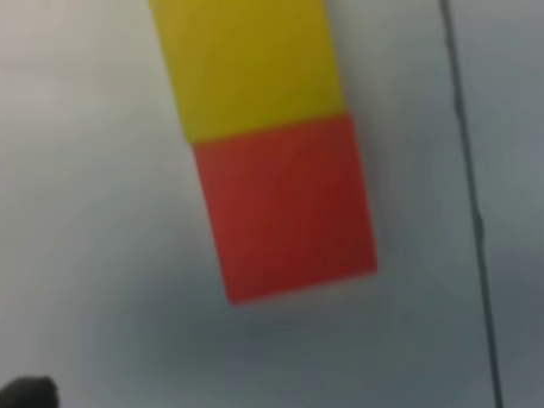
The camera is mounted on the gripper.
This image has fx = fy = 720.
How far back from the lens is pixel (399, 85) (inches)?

about 8.9 inches

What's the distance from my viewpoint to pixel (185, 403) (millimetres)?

about 231 millimetres

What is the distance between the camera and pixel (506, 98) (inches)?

about 9.1 inches

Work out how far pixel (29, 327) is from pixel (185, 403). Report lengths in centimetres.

about 5.3 centimetres

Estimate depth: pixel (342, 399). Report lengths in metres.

about 0.236 metres

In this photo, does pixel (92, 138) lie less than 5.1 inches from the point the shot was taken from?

nope

